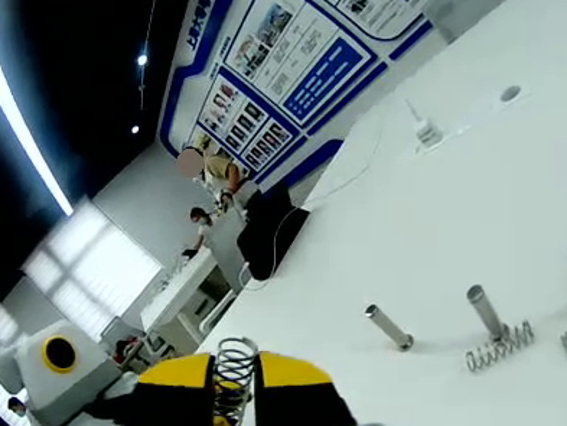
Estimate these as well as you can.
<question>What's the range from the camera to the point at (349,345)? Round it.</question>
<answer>1 ft</answer>
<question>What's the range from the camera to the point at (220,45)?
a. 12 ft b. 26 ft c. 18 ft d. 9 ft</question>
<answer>d.</answer>
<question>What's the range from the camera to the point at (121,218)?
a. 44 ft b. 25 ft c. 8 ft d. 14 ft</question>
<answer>d.</answer>
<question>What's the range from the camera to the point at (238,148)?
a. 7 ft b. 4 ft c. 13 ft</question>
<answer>c.</answer>
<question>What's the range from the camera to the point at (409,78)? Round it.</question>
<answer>3 ft</answer>
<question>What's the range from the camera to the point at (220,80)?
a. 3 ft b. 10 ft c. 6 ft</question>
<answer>b.</answer>
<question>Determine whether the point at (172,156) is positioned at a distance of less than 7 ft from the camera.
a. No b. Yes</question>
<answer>a.</answer>
